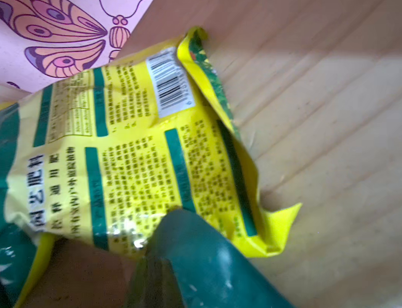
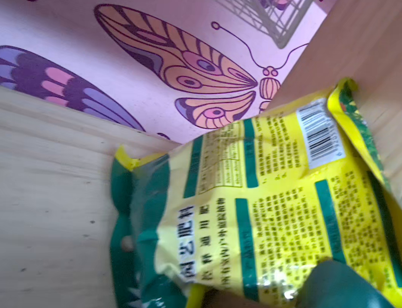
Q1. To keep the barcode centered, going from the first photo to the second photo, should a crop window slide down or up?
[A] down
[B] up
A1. [A]

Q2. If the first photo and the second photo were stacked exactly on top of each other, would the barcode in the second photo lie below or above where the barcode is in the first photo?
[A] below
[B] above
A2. [A]

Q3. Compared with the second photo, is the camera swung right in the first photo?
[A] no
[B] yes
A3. [B]

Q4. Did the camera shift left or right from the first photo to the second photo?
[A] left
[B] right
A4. [A]

